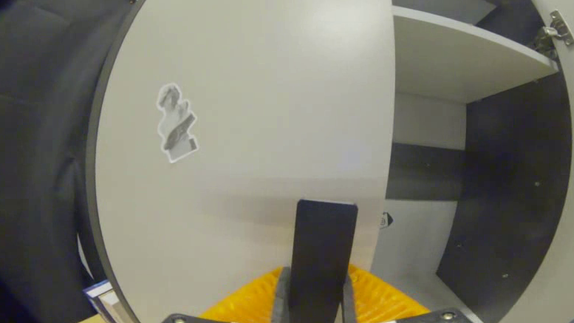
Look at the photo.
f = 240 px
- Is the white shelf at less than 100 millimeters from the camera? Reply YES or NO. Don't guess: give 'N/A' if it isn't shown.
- NO
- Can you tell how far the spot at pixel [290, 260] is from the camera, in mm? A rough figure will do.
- roughly 173 millimeters
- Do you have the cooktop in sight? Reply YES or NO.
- NO
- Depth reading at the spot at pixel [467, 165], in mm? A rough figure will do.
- roughly 390 millimeters
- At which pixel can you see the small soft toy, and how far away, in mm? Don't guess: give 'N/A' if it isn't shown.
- N/A
